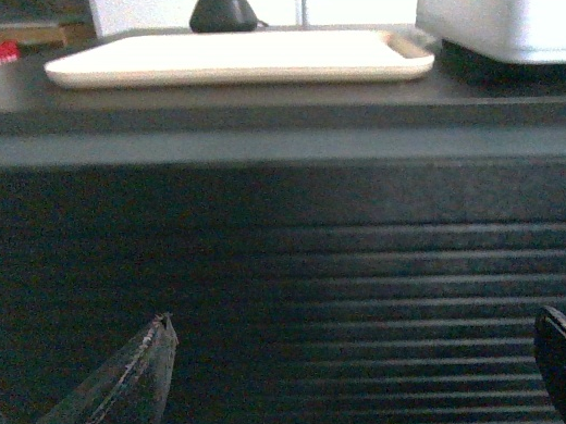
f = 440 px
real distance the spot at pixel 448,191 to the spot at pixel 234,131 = 5.9 inches
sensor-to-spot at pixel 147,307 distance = 13.6 inches
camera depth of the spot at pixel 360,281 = 12.8 inches
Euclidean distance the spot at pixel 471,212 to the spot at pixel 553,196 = 2.1 inches
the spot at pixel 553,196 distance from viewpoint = 11.2 inches
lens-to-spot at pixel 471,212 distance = 11.7 inches
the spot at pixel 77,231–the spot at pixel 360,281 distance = 8.2 inches
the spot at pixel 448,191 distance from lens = 11.4 inches
